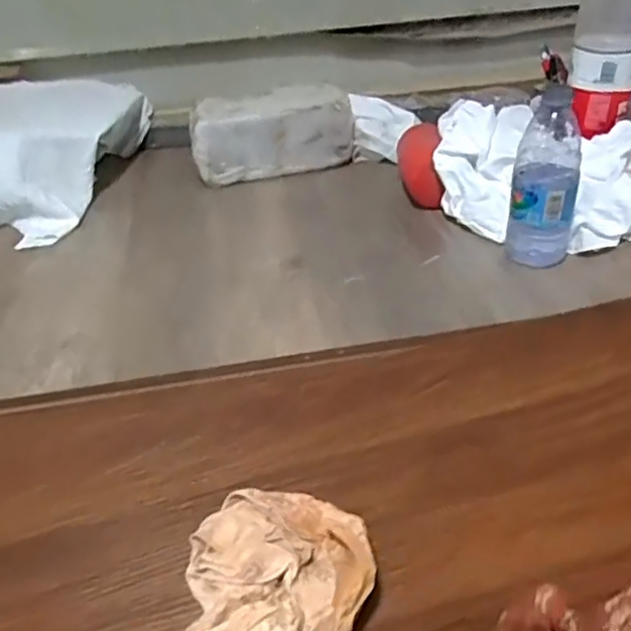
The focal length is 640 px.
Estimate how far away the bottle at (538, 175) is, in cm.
70.1
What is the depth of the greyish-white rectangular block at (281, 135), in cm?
95.2
